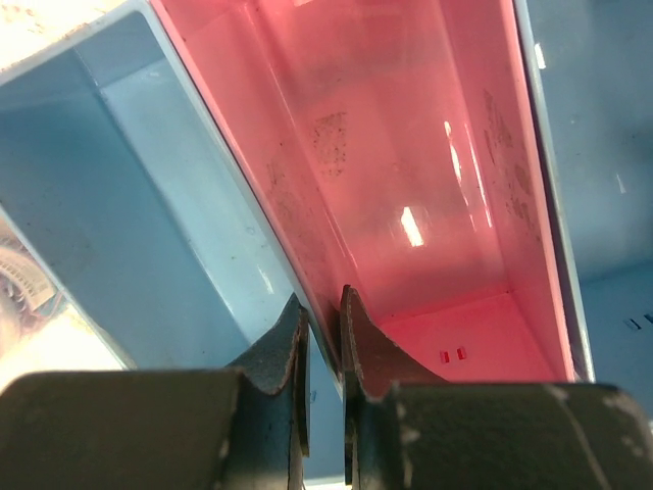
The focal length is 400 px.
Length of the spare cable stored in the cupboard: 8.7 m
### From where the camera is, is the pink bin near (x=408, y=152) the more distant one compared to point (x=32, y=213)? Answer yes or no.
yes

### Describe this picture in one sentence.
A dark two-jawed gripper reaches down to the edges of a row of empty plastic bins, with a pinkish-red one between two blue ones.

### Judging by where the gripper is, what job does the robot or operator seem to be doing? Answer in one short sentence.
It seems to be gripping the edge of a bin, perhaps to pick it up or move it.

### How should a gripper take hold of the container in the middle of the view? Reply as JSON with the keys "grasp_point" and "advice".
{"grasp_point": "the thin upper edge of a side wall", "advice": "Close the jaws on either side of the wall, grip firmly without crushing it, and keep the container level when lifting."}

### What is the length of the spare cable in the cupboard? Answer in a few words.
8.7 m

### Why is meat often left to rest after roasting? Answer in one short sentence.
Resting helps the meat keep its juices when it is cut.

